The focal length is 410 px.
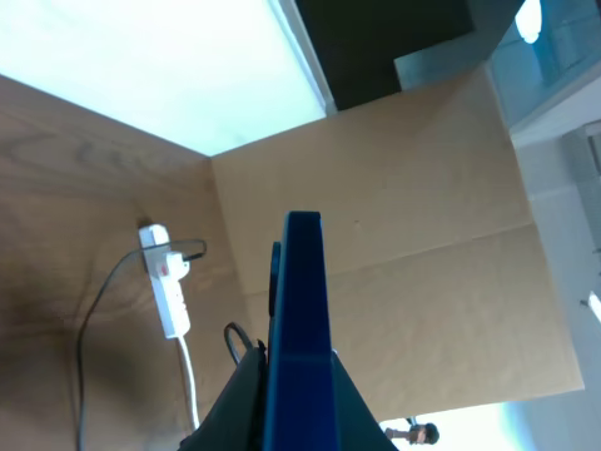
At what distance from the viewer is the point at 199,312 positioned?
0.878 metres

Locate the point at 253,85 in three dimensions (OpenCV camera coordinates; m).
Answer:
(-0.089, -0.264, 0.768)

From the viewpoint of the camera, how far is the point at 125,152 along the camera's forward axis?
76.6cm

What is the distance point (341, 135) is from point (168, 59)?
55.5cm

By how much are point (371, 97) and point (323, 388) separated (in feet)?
3.499

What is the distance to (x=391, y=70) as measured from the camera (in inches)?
41.81

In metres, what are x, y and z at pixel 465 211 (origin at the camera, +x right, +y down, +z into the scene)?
(0.402, -0.035, 0.999)

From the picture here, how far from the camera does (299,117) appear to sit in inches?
40.62

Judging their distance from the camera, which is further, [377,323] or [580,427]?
[580,427]

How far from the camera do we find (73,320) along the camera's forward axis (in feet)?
1.745

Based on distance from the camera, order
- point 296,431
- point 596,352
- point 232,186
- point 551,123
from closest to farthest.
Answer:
point 296,431
point 232,186
point 551,123
point 596,352

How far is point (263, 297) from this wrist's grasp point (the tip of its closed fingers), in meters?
1.065

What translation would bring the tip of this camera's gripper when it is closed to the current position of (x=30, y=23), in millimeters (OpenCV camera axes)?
(-301, -261, 354)

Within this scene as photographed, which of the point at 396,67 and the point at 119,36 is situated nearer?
the point at 119,36

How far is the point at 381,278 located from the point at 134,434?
67.5 cm

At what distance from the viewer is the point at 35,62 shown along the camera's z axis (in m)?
0.520

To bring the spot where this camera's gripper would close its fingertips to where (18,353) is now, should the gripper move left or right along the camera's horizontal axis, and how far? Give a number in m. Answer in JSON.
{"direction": "left", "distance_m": 0.311}

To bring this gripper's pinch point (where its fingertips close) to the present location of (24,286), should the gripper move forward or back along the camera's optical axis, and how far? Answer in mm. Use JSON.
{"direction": "forward", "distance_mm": 379}

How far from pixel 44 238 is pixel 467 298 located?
905 mm

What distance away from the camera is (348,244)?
1076 millimetres

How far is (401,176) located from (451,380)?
0.531 meters

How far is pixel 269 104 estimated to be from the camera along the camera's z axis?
2.908 ft

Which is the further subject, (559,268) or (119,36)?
(559,268)

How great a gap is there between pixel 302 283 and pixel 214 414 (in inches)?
1.42

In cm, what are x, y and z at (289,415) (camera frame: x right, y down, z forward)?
(-0.2, 3.0, 6.4)

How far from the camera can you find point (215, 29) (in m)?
0.554

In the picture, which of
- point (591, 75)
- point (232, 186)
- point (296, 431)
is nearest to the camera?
point (296, 431)
